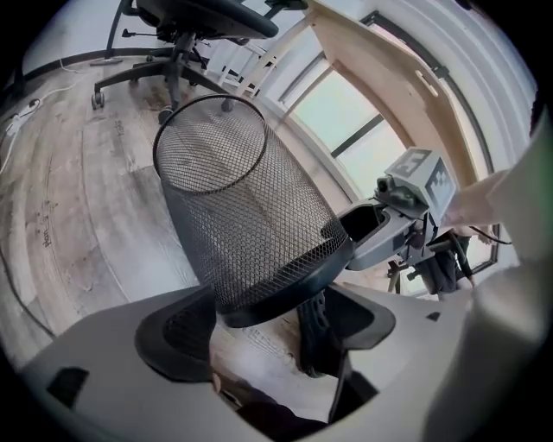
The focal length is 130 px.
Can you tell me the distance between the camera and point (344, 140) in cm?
118.3

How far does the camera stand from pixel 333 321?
0.067 meters

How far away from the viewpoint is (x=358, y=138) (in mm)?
1066

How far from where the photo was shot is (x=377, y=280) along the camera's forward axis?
76.8cm

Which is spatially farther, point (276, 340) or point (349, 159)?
point (349, 159)

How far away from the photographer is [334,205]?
80.9 cm

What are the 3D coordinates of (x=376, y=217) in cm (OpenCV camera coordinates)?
(16.4, -0.6, 17.4)

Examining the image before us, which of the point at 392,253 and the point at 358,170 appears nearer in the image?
the point at 392,253

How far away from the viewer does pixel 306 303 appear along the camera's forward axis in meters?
0.300

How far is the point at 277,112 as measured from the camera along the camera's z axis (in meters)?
1.095

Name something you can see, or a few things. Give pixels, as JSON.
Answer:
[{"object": "basket", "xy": [242, 215]}]

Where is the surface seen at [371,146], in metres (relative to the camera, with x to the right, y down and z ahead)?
(1.035, -0.783, 1.052)

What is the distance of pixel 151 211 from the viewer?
0.218 m

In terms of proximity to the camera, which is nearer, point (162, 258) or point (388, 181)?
point (388, 181)

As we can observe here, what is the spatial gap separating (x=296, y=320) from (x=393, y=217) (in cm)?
33.6

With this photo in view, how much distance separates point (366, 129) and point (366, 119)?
11.6 cm

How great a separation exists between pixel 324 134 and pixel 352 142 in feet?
1.074

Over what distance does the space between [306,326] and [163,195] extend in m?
0.472
